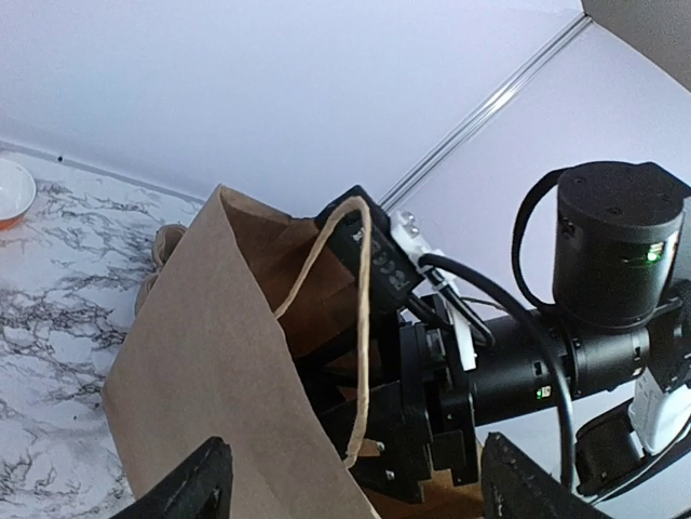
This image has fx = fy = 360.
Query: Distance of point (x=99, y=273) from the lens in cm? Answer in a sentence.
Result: It's roughly 42.5 centimetres from the lens.
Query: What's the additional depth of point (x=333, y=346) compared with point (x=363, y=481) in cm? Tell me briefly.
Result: About 6.8 centimetres.
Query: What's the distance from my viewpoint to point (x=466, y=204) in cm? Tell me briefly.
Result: 84.5 centimetres or so.
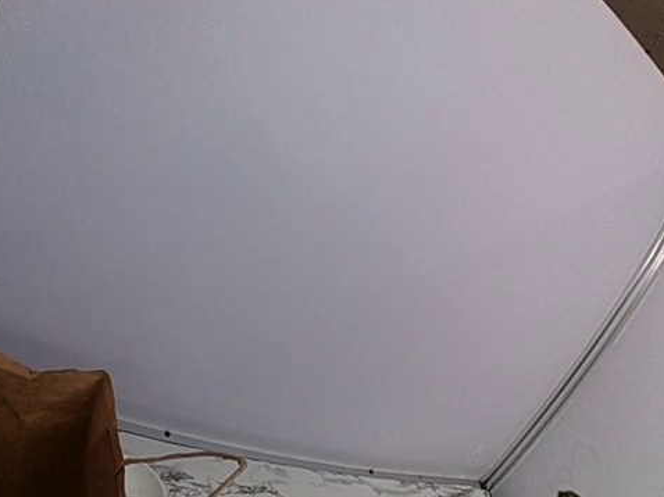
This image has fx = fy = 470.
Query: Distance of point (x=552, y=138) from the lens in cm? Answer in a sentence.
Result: It's roughly 67.1 centimetres from the lens.
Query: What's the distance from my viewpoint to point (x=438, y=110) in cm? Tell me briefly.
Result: 60.9 centimetres or so.
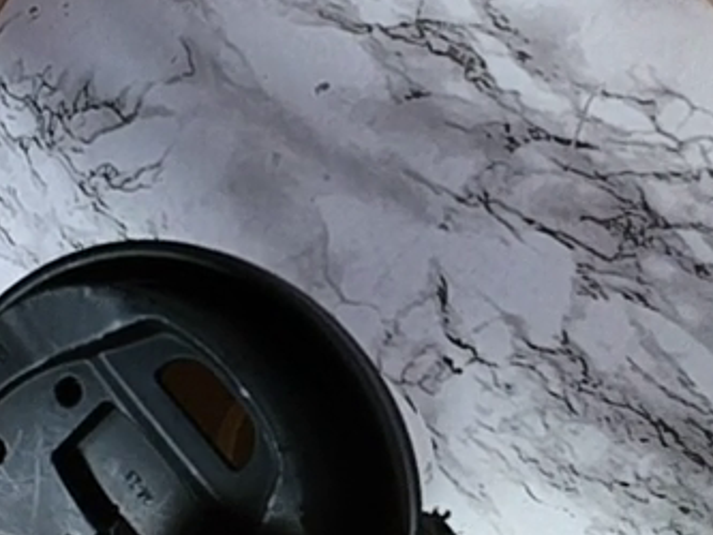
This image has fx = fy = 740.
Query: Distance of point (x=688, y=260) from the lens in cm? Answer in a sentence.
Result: It's roughly 19.9 centimetres from the lens.
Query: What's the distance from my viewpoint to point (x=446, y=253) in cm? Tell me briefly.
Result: 21.9 centimetres or so.
